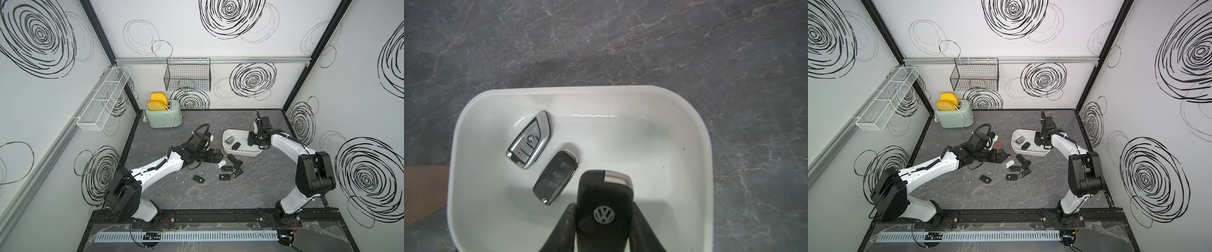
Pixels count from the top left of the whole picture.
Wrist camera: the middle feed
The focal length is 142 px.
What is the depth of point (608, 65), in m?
0.19
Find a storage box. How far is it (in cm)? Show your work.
Pixel: (579, 89)
Edges: (450, 168), (712, 168)
Apparent size = 712 - 450 = 262 px
True size ≈ 24.9 cm
Depth = focal length × true size / apparent size = 142 × 24.9 / 262 = 13.5 cm
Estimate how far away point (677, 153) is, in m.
0.16
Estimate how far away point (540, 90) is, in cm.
13.5
